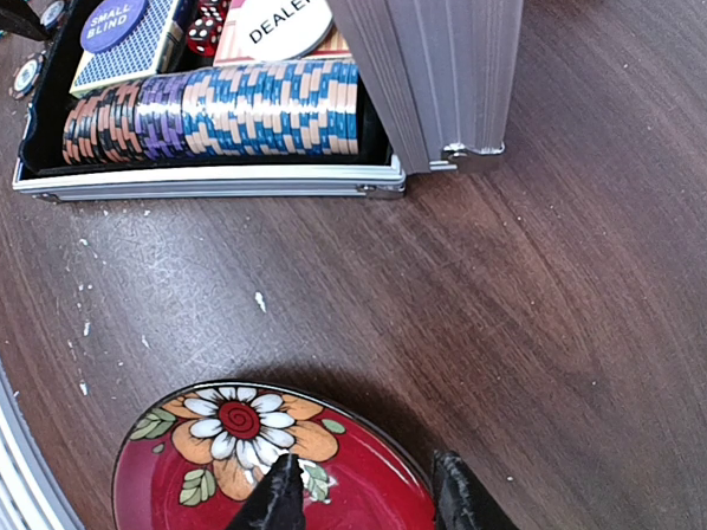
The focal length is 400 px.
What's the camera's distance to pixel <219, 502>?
About 15.5 centimeters
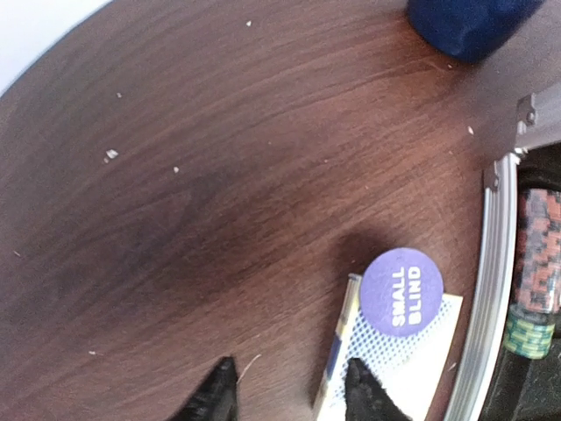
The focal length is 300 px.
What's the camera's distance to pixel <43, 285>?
About 17.0 centimeters
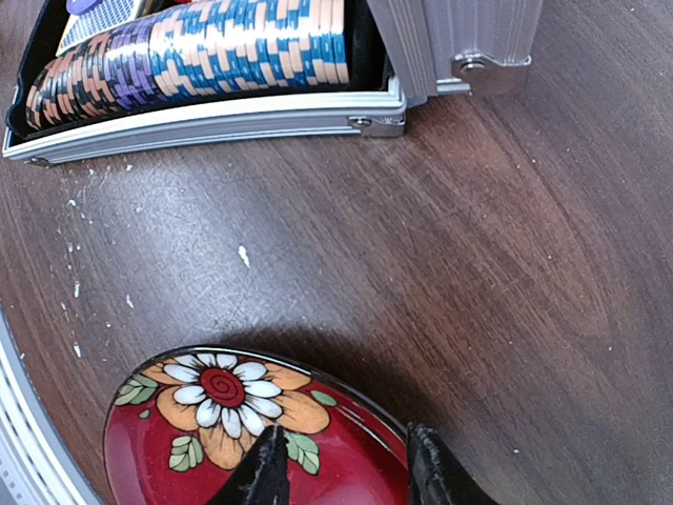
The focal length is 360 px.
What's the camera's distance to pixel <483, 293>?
About 12.1 centimeters
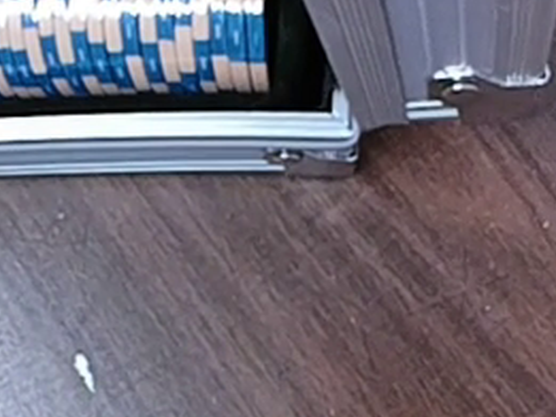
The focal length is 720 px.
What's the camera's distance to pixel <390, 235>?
About 15.9 centimeters
